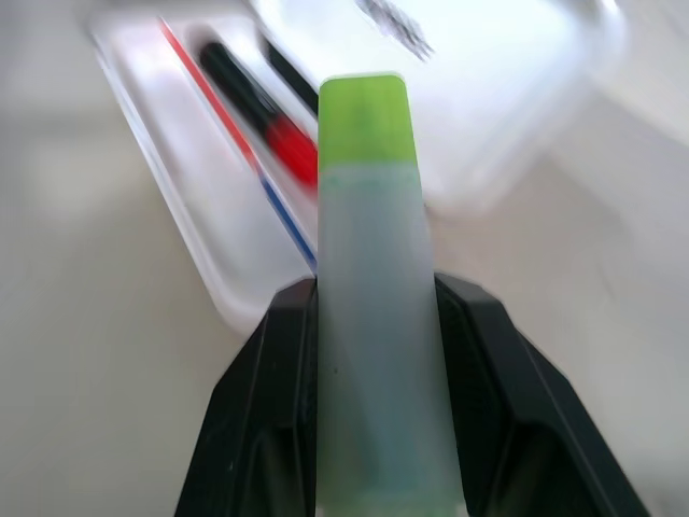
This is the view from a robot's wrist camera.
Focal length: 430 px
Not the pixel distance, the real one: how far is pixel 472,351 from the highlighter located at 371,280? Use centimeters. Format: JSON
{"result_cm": 2.7}

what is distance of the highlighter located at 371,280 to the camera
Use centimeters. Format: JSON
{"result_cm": 8.7}

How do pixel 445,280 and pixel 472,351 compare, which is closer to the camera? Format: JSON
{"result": "pixel 472,351"}

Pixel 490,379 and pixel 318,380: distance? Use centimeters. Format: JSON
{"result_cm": 3.1}

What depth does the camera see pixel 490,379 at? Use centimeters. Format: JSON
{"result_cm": 6.1}

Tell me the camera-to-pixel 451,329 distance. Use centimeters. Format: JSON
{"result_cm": 7.6}

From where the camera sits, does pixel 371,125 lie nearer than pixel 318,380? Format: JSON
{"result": false}

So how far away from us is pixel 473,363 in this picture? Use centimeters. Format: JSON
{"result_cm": 6.6}

